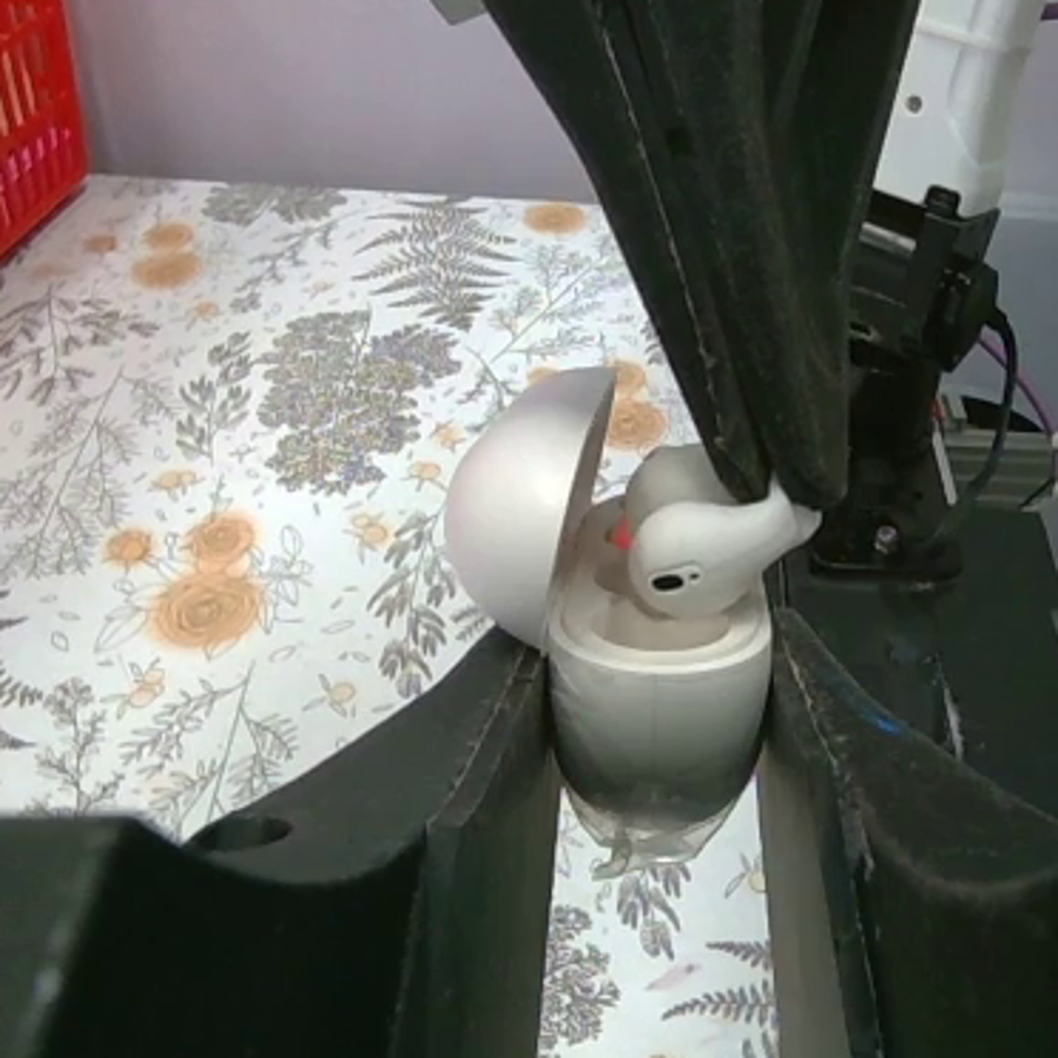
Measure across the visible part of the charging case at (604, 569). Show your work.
True size ≈ 4.8 cm
Opposite edges: (518, 402), (727, 809)
Apparent size = √((727 - 518)² + (809 - 402)²) = 458 px
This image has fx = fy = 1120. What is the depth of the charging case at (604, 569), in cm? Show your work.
Depth = focal length · true size / apparent size = 1120 · 4.8 / 458 = 11.7 cm
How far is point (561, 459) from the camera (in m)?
0.11
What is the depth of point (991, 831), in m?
0.08
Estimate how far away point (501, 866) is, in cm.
9.1
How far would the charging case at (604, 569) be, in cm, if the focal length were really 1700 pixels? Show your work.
Depth = focal length · true size / apparent size = 1700 · 4.8 / 458 = 17.8 cm
